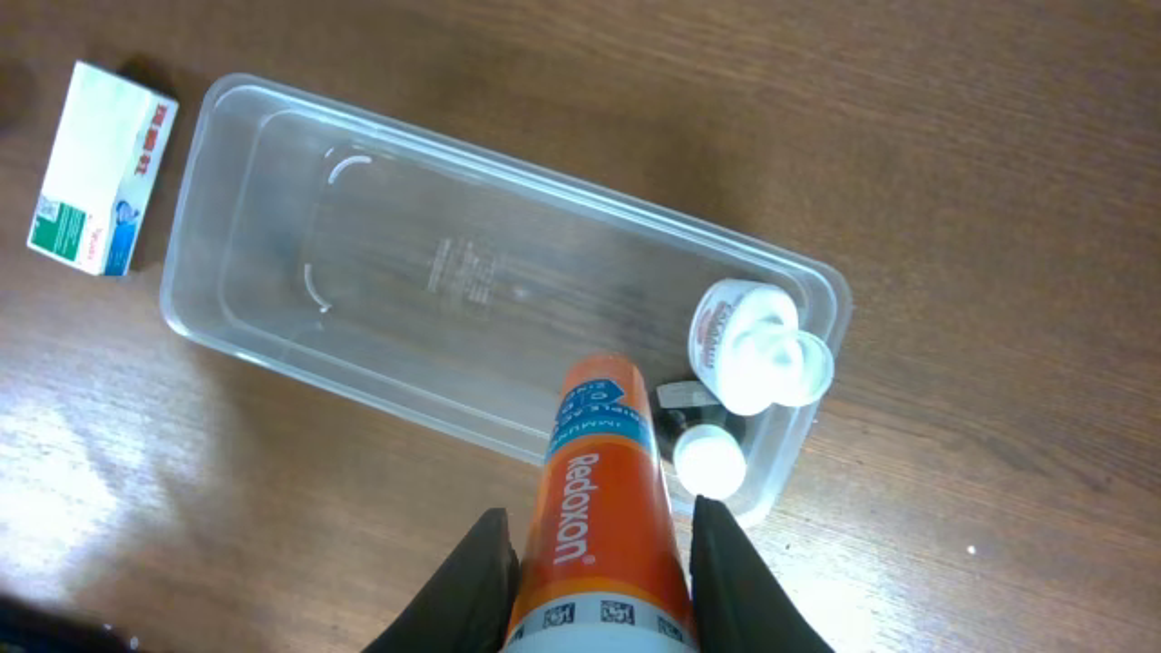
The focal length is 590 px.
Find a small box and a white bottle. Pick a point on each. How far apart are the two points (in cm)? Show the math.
Small box: at (118, 116), depth ≈ 35.7 cm
White bottle: at (764, 363), depth ≈ 25.4 cm
Offset in the image plane ≈ 39.0 cm
Depth offset = 35.7 - 25.4 = 10.3 cm
Distance = √(offset in the image plane² + depth offset²) = √(39.0² + 10.3²) = 40.3 cm
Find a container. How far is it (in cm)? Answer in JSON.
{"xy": [401, 265], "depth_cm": 38.1}
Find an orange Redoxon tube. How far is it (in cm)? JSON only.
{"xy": [603, 581], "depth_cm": 7.3}
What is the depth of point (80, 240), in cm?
36.6
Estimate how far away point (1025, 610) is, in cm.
37.5
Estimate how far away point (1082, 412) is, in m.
0.358
